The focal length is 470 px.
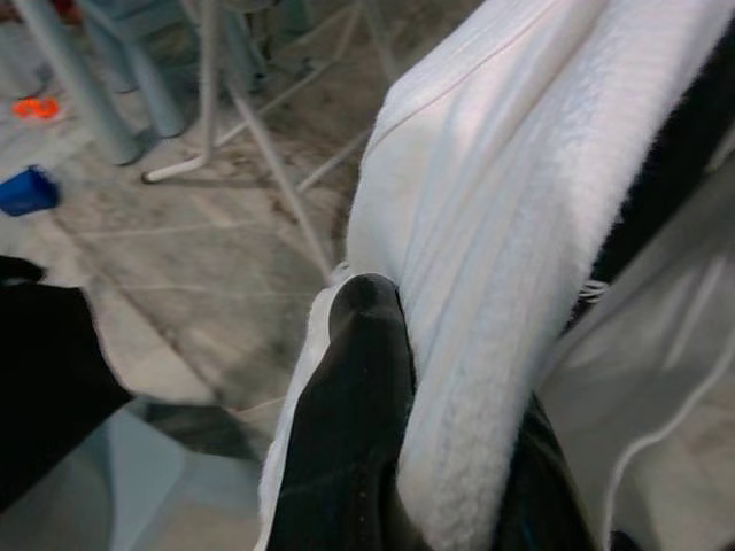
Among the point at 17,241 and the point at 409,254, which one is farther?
the point at 17,241

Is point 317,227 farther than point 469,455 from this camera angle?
Yes

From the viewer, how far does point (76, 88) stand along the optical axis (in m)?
0.913

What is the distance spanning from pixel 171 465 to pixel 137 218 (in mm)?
664

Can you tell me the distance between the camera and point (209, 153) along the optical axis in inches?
34.96

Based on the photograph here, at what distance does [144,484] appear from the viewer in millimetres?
476

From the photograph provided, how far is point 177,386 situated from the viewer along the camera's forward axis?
816 millimetres

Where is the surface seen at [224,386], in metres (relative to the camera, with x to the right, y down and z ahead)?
(-0.258, 0.197, 0.816)

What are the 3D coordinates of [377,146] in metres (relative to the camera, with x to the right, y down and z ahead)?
(0.002, -0.034, 0.122)

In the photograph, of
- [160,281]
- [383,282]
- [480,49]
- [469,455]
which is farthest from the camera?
[160,281]

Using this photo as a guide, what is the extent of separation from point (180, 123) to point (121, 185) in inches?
8.12

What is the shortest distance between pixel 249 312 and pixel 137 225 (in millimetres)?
336

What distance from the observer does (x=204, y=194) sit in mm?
1021

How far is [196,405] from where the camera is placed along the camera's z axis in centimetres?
80.1

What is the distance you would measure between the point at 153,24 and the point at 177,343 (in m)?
0.664

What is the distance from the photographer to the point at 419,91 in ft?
0.374

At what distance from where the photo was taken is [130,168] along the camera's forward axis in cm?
106.8

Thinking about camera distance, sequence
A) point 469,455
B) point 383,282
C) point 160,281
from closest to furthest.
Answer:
point 469,455 → point 383,282 → point 160,281

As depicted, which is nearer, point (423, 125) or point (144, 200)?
point (423, 125)

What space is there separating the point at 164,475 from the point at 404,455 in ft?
1.672

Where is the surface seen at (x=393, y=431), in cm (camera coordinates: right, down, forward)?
(0.3, 2.1, 6.2)

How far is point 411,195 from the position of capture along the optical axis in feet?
0.334

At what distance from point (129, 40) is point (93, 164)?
0.973 ft
